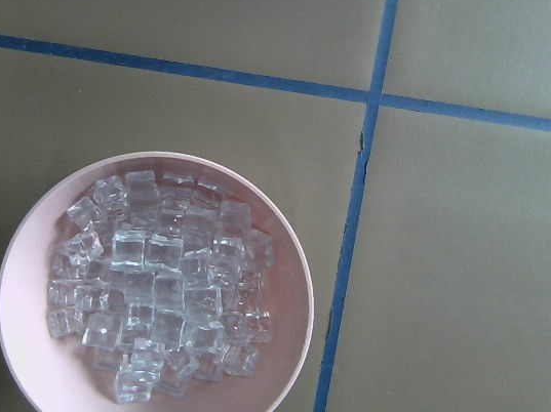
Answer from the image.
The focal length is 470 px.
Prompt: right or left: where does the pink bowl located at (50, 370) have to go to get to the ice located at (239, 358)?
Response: Right

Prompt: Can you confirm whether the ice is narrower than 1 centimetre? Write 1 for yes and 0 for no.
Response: 0

